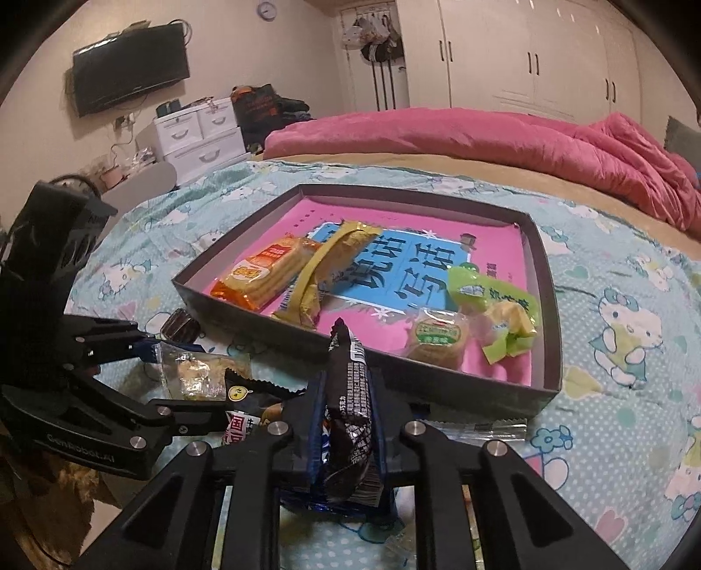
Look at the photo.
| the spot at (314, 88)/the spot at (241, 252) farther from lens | spot at (314, 88) |
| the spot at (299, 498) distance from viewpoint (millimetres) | 99 |
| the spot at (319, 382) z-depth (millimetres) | 107 |
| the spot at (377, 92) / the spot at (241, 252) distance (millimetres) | 3412 |
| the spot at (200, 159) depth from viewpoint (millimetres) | 1171 |
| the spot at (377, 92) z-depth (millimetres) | 2496 |
